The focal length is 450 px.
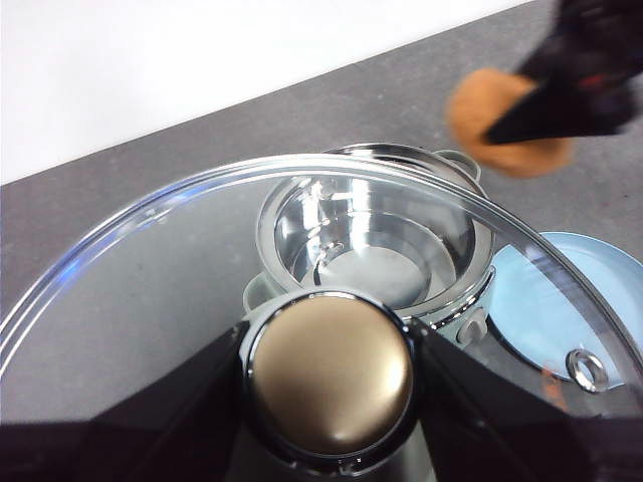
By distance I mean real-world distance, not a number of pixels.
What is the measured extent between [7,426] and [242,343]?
6.1 cm

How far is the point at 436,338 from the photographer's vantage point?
0.377ft

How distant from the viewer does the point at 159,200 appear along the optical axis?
0.580ft

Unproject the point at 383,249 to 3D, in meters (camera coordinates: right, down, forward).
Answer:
(0.053, 0.008, 0.442)

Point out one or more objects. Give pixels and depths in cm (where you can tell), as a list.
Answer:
- clear glass lid (150, 302)
- potato (482, 105): 33.7 cm
- steamer (372, 246): 44.4 cm
- plate (564, 302)

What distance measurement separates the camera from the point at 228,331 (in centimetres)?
12.0

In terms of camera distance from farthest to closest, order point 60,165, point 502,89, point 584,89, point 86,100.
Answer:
point 60,165, point 86,100, point 502,89, point 584,89

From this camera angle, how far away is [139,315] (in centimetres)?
55.6

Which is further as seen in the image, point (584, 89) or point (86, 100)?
point (86, 100)

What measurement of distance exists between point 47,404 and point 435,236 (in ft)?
1.47

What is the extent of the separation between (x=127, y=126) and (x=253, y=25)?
0.28 meters

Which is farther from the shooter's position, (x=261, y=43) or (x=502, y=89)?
(x=261, y=43)

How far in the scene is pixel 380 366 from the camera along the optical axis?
0.10 metres

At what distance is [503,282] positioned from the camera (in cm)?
55.0

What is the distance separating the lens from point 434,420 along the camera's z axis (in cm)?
10.4

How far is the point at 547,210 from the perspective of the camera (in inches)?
24.92

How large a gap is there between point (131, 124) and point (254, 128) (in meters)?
0.21

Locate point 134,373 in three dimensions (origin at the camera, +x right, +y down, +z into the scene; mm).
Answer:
(-218, 148, 514)
